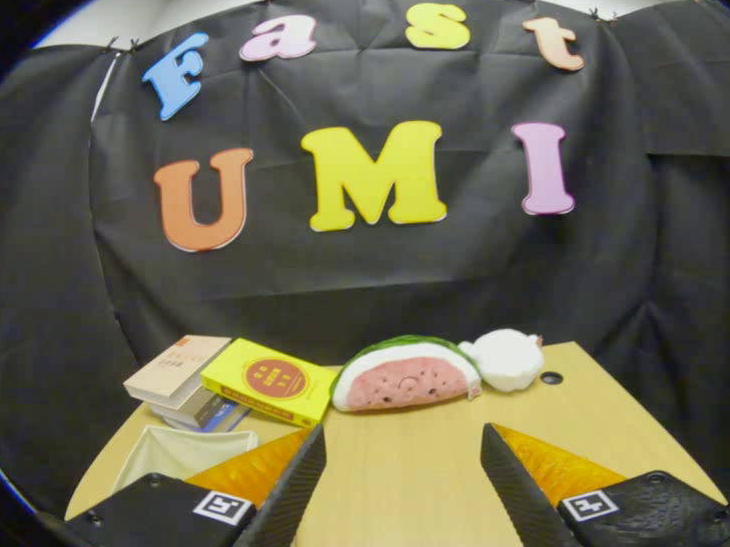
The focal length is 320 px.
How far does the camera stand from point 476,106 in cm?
72.2

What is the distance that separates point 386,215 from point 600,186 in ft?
2.125

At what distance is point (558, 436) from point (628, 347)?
72.3 cm

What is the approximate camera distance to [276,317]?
2.916 ft

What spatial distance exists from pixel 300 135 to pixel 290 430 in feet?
2.620

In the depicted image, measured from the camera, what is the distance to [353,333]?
34.84 inches

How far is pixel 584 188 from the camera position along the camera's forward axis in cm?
74.6

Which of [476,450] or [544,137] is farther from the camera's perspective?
[544,137]

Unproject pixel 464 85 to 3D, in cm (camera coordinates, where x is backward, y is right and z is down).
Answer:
(-70.9, 24.5, -60.0)

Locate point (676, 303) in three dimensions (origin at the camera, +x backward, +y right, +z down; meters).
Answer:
(-0.631, 0.939, 0.091)

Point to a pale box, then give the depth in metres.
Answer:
[182,449], 0.338 metres

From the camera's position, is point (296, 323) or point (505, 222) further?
point (296, 323)

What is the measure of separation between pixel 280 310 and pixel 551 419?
73.6cm

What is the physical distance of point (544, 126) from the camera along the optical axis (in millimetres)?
708

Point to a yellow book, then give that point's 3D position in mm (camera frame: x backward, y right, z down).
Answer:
[271, 382], at (-605, -196, 249)

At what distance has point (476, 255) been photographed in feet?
2.682

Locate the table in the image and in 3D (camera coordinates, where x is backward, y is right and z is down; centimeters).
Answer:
(402, 523), at (-30.5, 3.3, 38.8)

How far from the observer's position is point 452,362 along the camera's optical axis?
58.1 cm

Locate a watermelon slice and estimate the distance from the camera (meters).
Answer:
(406, 379), 0.567 meters

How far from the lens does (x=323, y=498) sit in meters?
0.373

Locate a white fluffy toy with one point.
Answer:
(506, 359)

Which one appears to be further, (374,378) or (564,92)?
(564,92)
